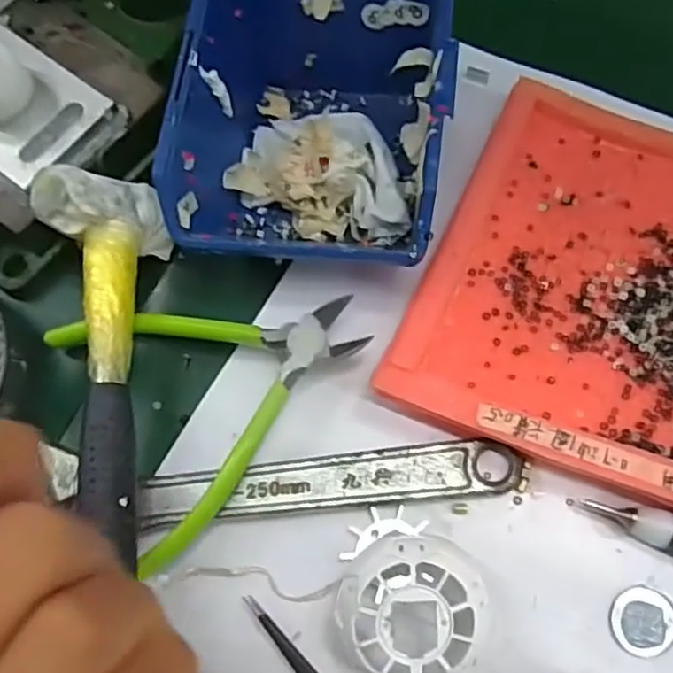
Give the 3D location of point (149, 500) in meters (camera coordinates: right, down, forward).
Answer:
(-0.080, 0.073, 0.287)

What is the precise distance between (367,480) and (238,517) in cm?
5.9

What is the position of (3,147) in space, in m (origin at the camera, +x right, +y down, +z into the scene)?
(-0.157, -0.088, 0.342)

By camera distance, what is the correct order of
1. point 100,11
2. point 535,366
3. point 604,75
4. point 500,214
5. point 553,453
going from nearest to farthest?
point 553,453 < point 535,366 < point 500,214 < point 100,11 < point 604,75

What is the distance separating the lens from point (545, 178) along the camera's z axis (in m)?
0.320

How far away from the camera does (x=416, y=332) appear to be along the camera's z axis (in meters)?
0.288

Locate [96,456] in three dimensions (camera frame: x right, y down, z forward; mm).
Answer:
(-96, 51, 272)

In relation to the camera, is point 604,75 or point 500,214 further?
point 604,75

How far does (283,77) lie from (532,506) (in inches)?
10.17

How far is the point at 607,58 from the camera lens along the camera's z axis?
1090 mm

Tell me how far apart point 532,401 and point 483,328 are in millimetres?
41

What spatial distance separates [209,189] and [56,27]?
0.138 metres

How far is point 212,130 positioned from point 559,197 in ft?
0.566

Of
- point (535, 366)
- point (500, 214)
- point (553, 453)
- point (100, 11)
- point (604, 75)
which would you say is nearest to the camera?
point (553, 453)

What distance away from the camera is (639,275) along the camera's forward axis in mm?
293

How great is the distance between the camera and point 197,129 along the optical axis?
0.317 meters

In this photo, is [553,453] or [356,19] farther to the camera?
[356,19]

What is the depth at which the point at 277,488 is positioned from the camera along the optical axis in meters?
0.282

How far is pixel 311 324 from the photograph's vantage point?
0.300 m

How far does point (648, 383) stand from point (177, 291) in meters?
0.226

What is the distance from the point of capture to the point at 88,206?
299 millimetres

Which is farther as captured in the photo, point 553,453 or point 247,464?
point 247,464

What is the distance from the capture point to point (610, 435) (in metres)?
0.261
